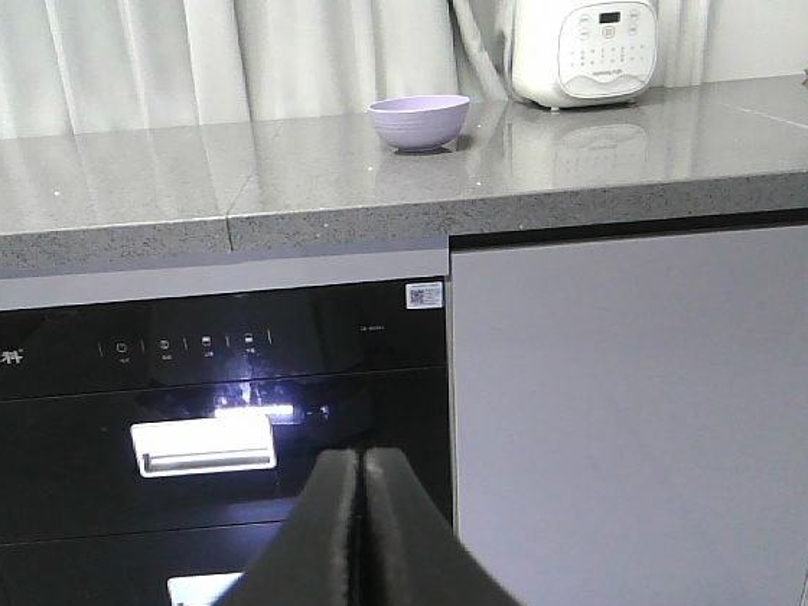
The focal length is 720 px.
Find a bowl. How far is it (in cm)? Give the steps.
Location: (413, 123)
Edges: (374, 123), (462, 123)
Size in pixels = 462 - 374 = 88 px
True size ~ 11.2 cm
Depth = focal length * true size / size in pixels = 720 * 11.2 / 88 = 91.6 cm
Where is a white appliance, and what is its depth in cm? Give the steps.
Location: (580, 54)
Edges: (511, 54), (655, 54)
Size in pixels = 655 - 511 = 144 px
True size ~ 23.1 cm
Depth = focal length * true size / size in pixels = 720 * 23.1 / 144 = 115.5 cm
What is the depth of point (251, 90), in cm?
132.0
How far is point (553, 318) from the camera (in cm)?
80.2
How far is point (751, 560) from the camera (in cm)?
95.8
